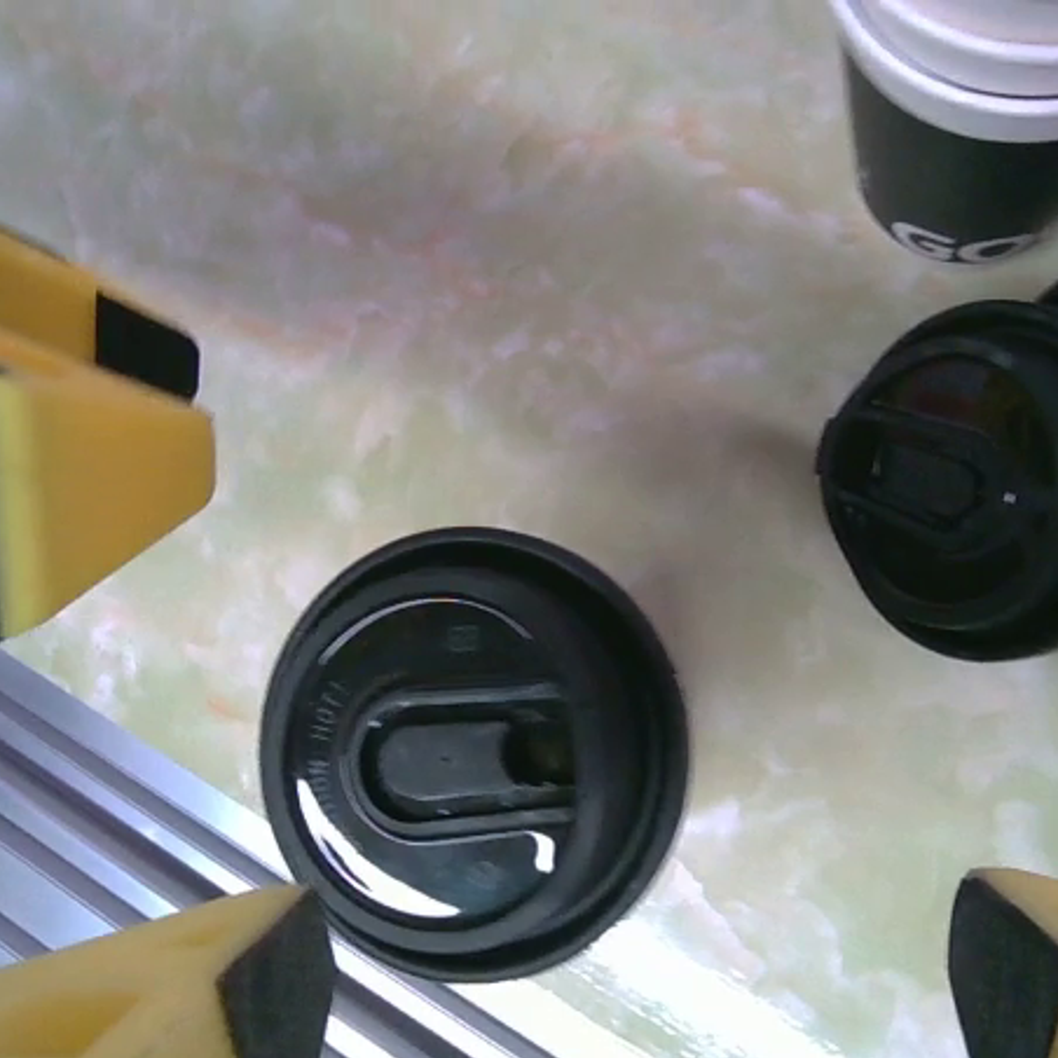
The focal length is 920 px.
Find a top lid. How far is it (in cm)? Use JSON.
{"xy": [979, 462], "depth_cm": 21.2}
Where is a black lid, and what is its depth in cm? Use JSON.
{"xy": [473, 747], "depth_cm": 16.6}
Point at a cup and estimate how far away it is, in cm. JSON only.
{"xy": [970, 174], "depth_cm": 20.9}
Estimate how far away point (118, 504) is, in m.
0.13
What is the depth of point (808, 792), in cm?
27.2
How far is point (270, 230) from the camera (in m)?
0.33
